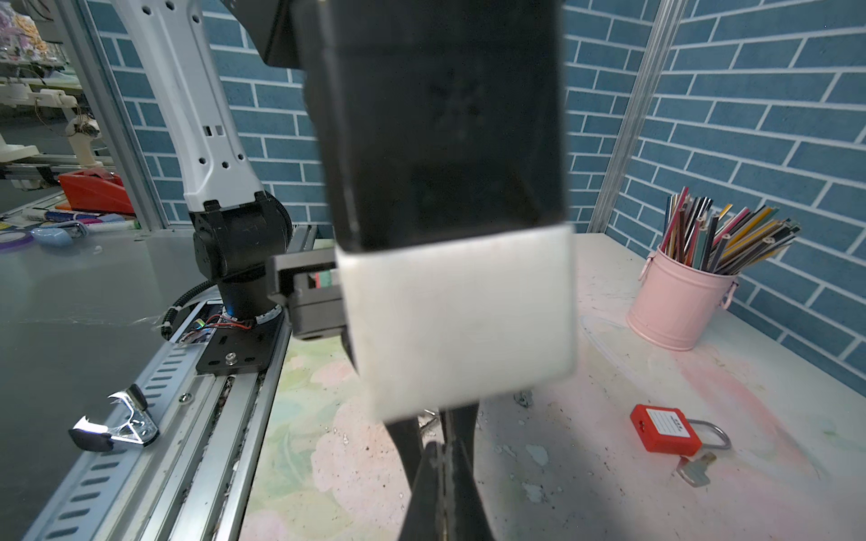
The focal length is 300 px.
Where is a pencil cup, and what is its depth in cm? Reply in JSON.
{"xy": [681, 294], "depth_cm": 39.8}
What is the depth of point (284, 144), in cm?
59.2
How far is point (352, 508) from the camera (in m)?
0.241
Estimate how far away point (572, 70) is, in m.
0.649
